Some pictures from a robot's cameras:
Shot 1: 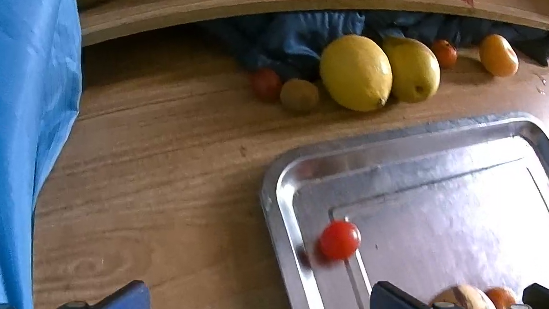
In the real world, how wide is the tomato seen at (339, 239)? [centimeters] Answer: 2.7 centimeters
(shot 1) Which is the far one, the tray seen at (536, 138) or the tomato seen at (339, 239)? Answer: the tray
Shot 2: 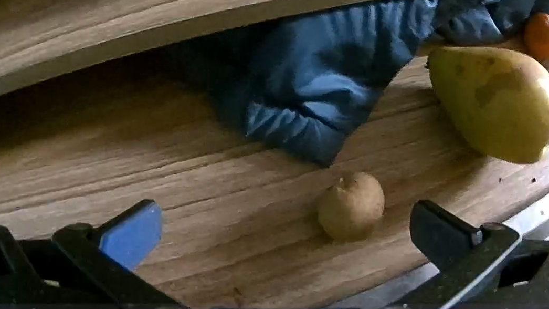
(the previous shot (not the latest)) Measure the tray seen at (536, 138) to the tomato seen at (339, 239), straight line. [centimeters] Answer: 25.5 centimeters
